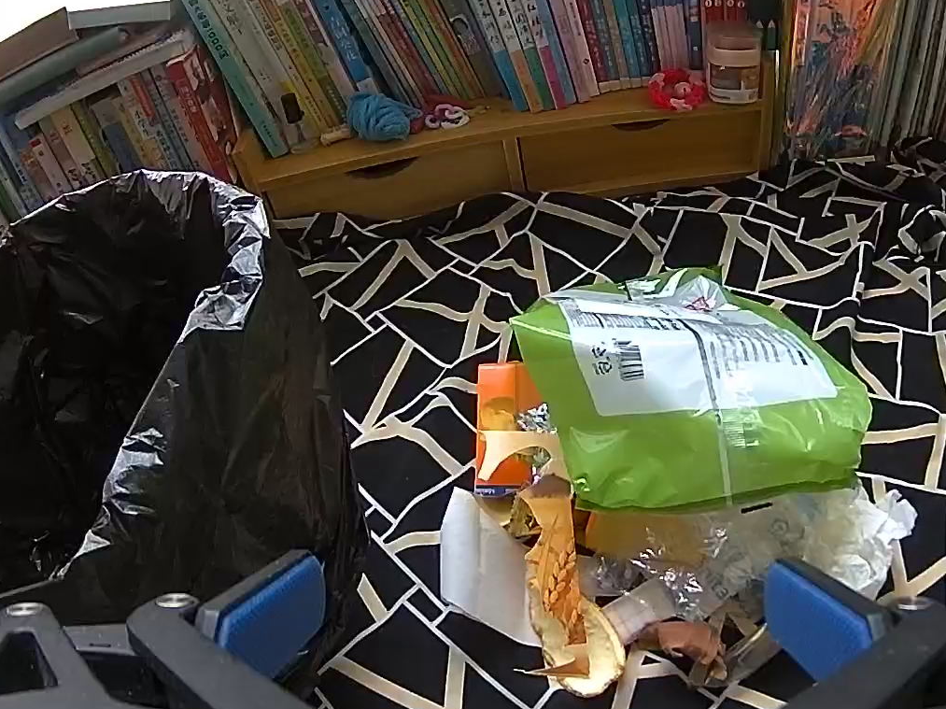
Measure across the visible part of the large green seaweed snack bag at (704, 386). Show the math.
Actual span: about 15.9 cm
Edges: (549, 410), (841, 366)
Span in pixels = sqrt((841 - 549)^2 + (410 - 366)^2) = 295 px
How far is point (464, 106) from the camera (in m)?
0.619
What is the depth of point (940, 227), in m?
0.529
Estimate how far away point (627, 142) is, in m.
0.625
